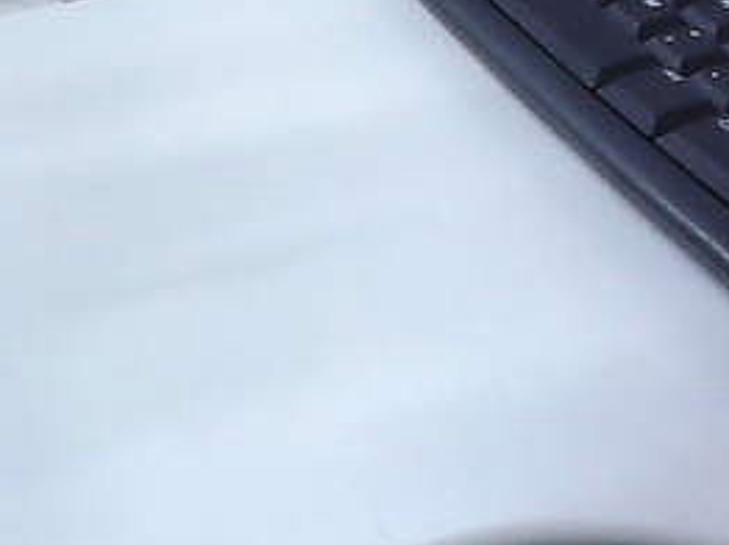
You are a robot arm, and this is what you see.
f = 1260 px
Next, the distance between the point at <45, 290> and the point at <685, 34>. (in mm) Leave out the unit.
193
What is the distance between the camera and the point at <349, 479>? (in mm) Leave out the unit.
281
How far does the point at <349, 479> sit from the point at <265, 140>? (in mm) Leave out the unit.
121
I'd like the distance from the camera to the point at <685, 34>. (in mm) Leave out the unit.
369
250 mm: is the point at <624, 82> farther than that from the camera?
Yes.
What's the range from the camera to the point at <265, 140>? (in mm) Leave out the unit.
364
